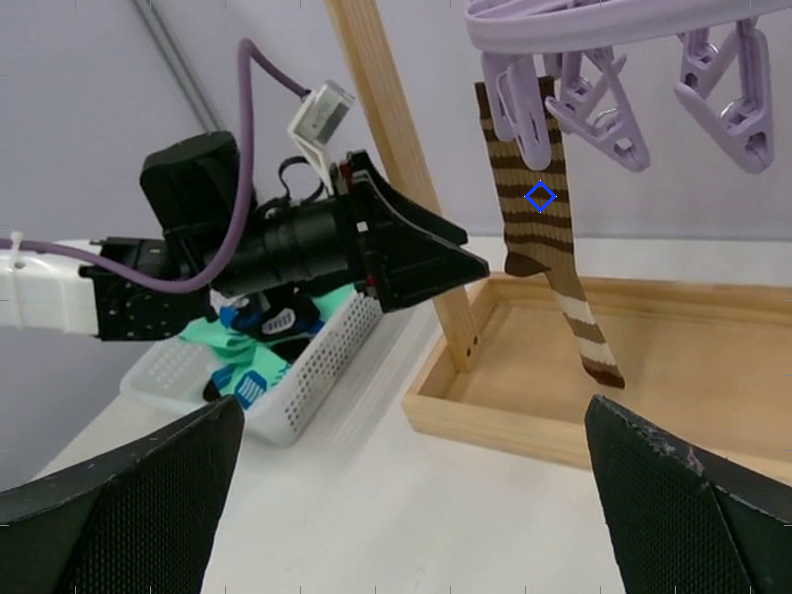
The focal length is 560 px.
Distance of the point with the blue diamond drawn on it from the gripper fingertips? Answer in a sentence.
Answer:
The point with the blue diamond drawn on it lies roughly 13.8 inches from the fingertips.
